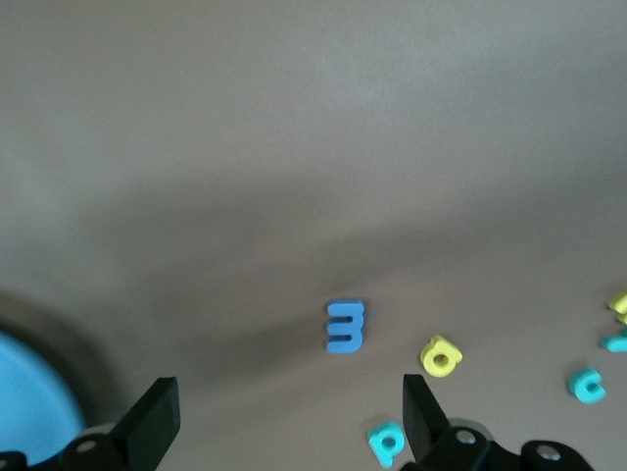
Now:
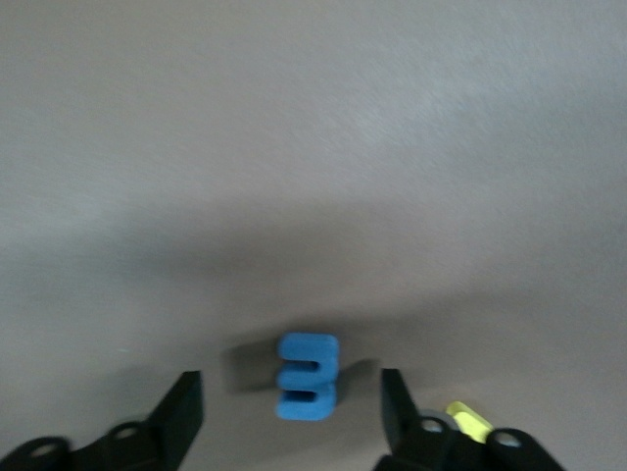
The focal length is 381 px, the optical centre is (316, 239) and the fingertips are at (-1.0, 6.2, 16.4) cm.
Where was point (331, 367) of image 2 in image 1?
[360, 320]
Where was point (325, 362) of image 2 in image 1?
[357, 317]
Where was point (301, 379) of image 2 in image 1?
[341, 328]
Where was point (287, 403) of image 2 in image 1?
[334, 343]
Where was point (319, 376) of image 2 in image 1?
[353, 325]
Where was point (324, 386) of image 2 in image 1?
[356, 331]
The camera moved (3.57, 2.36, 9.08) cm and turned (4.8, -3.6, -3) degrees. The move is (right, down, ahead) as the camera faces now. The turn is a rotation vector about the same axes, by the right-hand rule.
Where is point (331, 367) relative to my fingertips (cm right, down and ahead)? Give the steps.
Same point in image 1: (360, 320)
Lens distortion: small
Without the rotation = (360, 320) rotated by (-4.8, 3.6, 3) degrees = (380, 358)
Shift in x = 380 − 331 = 49 px
Pixels from centre = 380 − 316 = 64 px
Depth = (focal length × move right − pixels from centre × move ahead) ÷ shift = (381 × 3.57 − 64 × 9.08) ÷ 49 = (1360.17 − 581.12) ÷ 49 = 779.05 ÷ 49 = 15.9 cm
Right of the camera = (x − centre x) × depth ÷ focal length = (331 − 316) × 15.9 ÷ 381 = 0.6 cm
Down from the camera = (y − centre y) × depth ÷ focal length = (367 − 239) × 15.9 ÷ 381 = 5.3 cm
Offset = (right, down, depth) − fingertips = (0.6, 5.3, 15.9) − (-1.0, 6.2, 16.4) = (1.6, -0.9, -0.5) cm
Between the fingers? yes
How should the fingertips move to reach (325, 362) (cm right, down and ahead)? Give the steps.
Same point in image 1: (357, 317)
Lens distortion: small
Without the rotation = (357, 317) rotated by (-4.8, 3.6, 3) degrees = (377, 355)
Shift in x = 377 − 325 = 52 px
Pixels from centre = 377 − 316 = 61 px
Depth = (focal length × move right − pixels from centre × move ahead) ÷ shift = (381 × 3.57 − 61 × 9.08) ÷ 52 = (1360.17 − 553.88) ÷ 52 = 806.29 ÷ 52 = 15.5 cm
Right of the camera = (x − centre x) × depth ÷ focal length = (325 − 316) × 15.5 ÷ 381 = 0.4 cm
Down from the camera = (y − centre y) × depth ÷ focal length = (362 − 239) × 15.5 ÷ 381 = 5.0 cm
Offset = (right, down, depth) − fingertips = (0.4, 5.0, 15.5) − (-1.0, 6.2, 16.4) = (1.4, -1.2, -0.9) cm
Between the fingers? maybe
